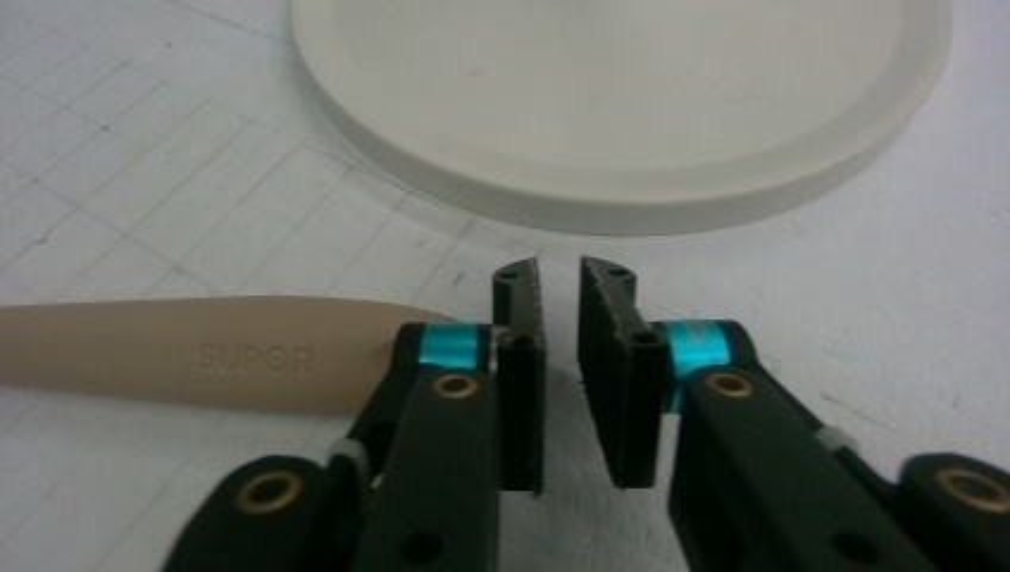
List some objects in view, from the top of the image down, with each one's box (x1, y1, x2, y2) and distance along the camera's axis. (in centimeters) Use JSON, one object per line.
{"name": "white round plate", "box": [293, 0, 953, 234], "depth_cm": 13.5}
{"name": "beige spatula", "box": [0, 296, 450, 412], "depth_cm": 9.9}

